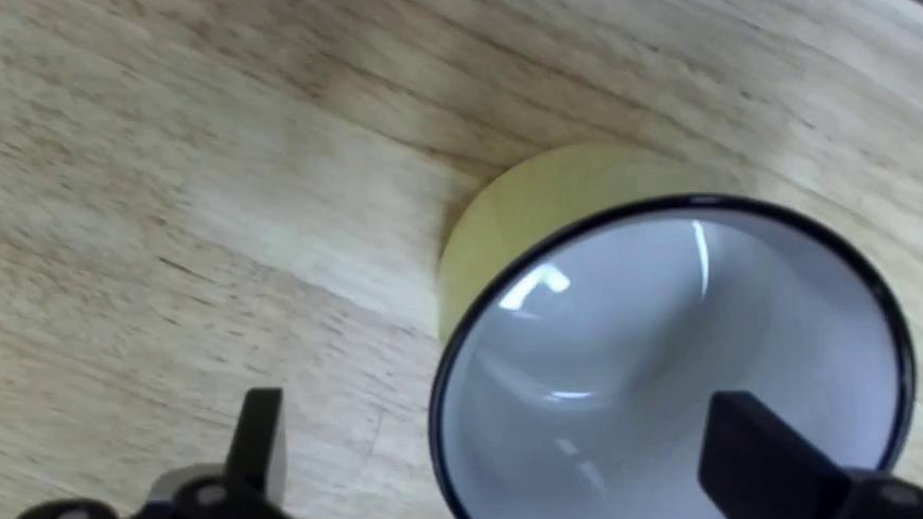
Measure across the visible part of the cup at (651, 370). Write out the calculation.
Physical size ≈ 9.1 cm
Edge pixels: (443, 355), (914, 389)
Apparent size = sqrt((914 - 443)^2 + (389 - 355)^2) = 472 px
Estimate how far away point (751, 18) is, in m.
0.206
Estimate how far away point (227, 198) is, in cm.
23.6
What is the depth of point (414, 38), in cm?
21.4
